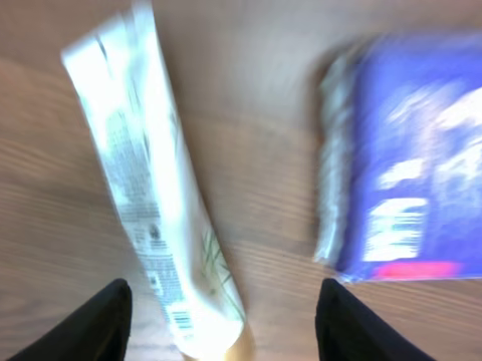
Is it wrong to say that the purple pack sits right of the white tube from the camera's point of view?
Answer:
no
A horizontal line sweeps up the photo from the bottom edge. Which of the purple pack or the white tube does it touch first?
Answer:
the purple pack
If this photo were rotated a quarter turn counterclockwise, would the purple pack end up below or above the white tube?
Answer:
above
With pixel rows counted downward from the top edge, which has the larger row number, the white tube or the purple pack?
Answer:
the purple pack
